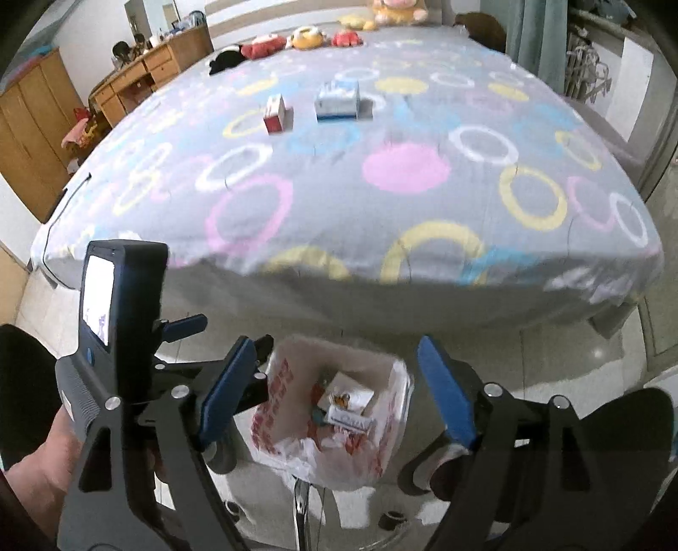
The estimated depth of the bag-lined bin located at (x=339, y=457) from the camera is 14.1 inches.
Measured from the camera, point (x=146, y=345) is 3.9 inches away.
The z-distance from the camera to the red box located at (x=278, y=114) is 13.1 inches.
